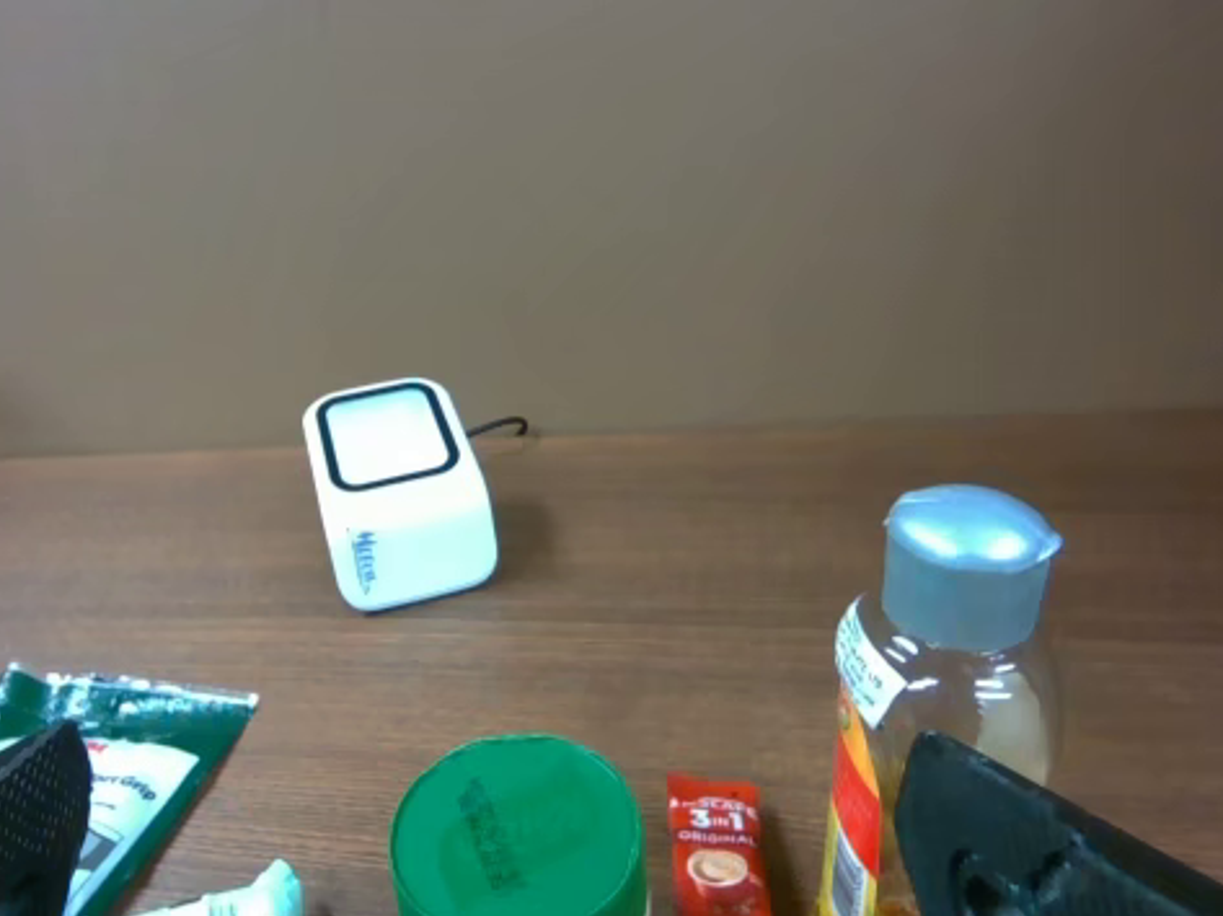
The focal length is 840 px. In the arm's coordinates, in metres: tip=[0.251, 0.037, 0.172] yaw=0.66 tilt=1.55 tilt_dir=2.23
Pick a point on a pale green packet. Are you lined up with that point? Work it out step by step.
Pale green packet: pixel (159, 728)
Spot straight below the gripper: below the image
Gap right in the image ≈ -0.176 m
Gap up in the image ≈ 0.222 m
Image right, in the arm's axes = (cos(yaw), sin(yaw)) = (cos(0.66), sin(0.66)) = (0.790, 0.613)
Image up, in the arm's axes = (-sin(yaw), cos(yaw)) = (-0.613, 0.790)
Move = gap right × image right + gap up × image up = -0.176 × (0.790, 0.613) + 0.222 × (-0.613, 0.790) = (-0.275, 0.067) m
Target = tip + move = (0.251, 0.037) + (-0.275, 0.067) = (-0.024, 0.104) m
Distance to move = √((-0.275)² + 0.067²) = 0.283 m
Lined up (within 0.02 m)? 0.283 ≥ 0.02, so no
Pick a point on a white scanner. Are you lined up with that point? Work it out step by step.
White scanner: pixel (389, 451)
Spot straight below the gripper: below the image
Gap right in the image ≈ -0.072 m
Gap up in the image ≈ 0.353 m
Image right, in the arm's axes = (cos(yaw), sin(yaw)) = (cos(0.66), sin(0.66)) = (0.790, 0.613)
Image up, in the arm's axes = (-sin(yaw), cos(yaw)) = (-0.613, 0.790)
Move = gap right × image right + gap up × image up = -0.072 × (0.790, 0.613) + 0.353 × (-0.613, 0.790) = (-0.273, 0.235) m
Target = tip + move = (0.251, 0.037) + (-0.273, 0.235) = (-0.022, 0.272) m
Distance to move = √((-0.273)² + 0.235²) = 0.360 m
Lined up (within 0.02 m)? 0.360 ≥ 0.02, so no
